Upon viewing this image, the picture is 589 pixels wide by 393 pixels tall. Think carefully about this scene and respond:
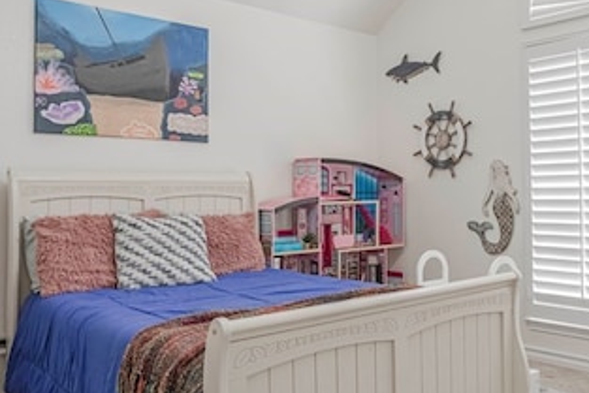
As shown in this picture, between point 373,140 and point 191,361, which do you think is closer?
point 191,361

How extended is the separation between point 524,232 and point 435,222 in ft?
2.55

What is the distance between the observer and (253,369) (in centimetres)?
166

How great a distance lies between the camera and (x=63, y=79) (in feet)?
11.6

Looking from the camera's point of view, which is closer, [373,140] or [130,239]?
[130,239]

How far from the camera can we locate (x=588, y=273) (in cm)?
335

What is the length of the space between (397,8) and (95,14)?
2243 mm

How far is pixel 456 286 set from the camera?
219 cm

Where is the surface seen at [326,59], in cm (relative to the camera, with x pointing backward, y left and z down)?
(-463, -27, -104)

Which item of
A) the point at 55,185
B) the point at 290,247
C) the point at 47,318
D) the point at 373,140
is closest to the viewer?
the point at 47,318

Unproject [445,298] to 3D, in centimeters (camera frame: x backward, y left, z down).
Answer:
(-217, -57, 38)

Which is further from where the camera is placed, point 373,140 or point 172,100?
point 373,140

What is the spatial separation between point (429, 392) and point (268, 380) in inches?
28.7

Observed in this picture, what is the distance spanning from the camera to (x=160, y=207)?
373 centimetres

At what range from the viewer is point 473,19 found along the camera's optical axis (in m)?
4.10

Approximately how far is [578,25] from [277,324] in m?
2.86

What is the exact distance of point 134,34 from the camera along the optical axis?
12.3 feet

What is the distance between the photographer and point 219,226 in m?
3.65

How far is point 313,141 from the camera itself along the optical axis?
4522 mm

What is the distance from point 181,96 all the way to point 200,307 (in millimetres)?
1741

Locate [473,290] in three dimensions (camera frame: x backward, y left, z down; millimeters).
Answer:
(-2267, -709, 373)

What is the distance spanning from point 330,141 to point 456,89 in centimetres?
103

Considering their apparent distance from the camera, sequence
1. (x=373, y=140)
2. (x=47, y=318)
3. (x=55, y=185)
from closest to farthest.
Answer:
(x=47, y=318) < (x=55, y=185) < (x=373, y=140)
